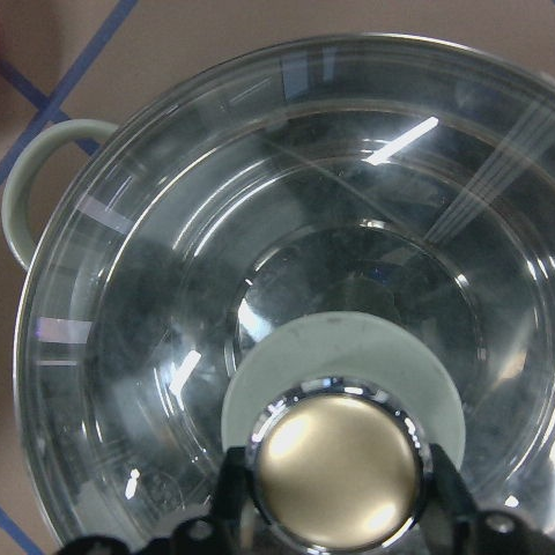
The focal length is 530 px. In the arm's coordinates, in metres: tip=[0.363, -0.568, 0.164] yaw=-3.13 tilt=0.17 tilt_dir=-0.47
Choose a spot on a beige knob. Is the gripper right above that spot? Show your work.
Beige knob: pixel (338, 471)
Going straight down, the gripper lands at: (333, 474)
Gap right in the picture ≈ 0.003 m
Gap up in the picture ≈ 0.010 m
Picture right, in the arm's axes = (cos(yaw), sin(yaw)) = (cos(-3.13), sin(-3.13)) = (-1.000, -0.012)
Picture up, in the arm's axes = (-sin(yaw), cos(yaw)) = (0.012, -1.000)
Move = gap right × picture right + gap up × picture up = 0.003 × (-1.000, -0.012) + 0.010 × (0.012, -1.000) = (-0.003, -0.010) m
Target = tip + move = (0.363, -0.568) + (-0.003, -0.010) = (0.360, -0.578) m
Length of the move = √((-0.003)² + (-0.010)²) = 0.010 m
Lined up (within 0.02 m)? 0.010 < 0.02, so yes
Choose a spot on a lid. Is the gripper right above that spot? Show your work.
Lid: pixel (401, 179)
Going straight down, the gripper lands at: (333, 474)
Gap right in the picture ≈ 0.025 m
Gap up in the picture ≈ 0.101 m
Picture right, in the arm's axes = (cos(yaw), sin(yaw)) = (cos(-3.13), sin(-3.13)) = (-1.000, -0.012)
Picture up, in the arm's axes = (-sin(yaw), cos(yaw)) = (0.012, -1.000)
Move = gap right × picture right + gap up × picture up = 0.025 × (-1.000, -0.012) + 0.101 × (0.012, -1.000) = (-0.024, -0.101) m
Target = tip + move = (0.363, -0.568) + (-0.024, -0.101) = (0.339, -0.669) m
Length of the move = √((-0.024)² + (-0.101)²) = 0.104 m
Lined up (within 0.02 m)? 0.104 ≥ 0.02, so no
